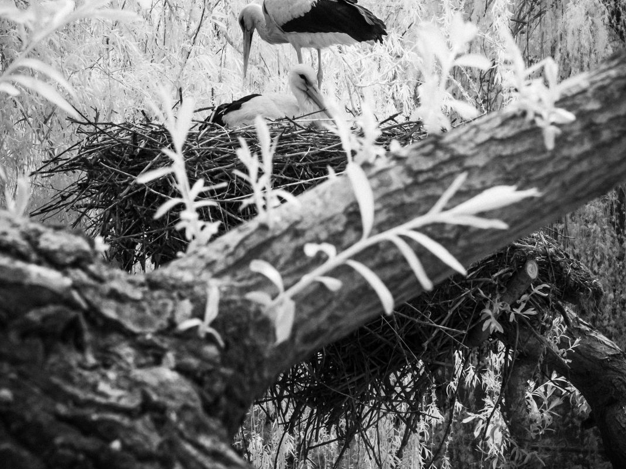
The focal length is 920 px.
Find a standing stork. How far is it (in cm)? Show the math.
Position in the image: (309, 18)
Opposite edges: (239, 17), (383, 23)
Span in pixels = √((383 − 239)² + (23 − 17)²) = 144 px
Real span ≈ 48.1 cm
Distance = focal length × real span ÷ span in pixels = 920 × 48.1 ÷ 144 = 307.3 cm
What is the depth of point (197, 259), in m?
1.378
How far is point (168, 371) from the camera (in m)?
1.303
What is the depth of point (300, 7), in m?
3.034
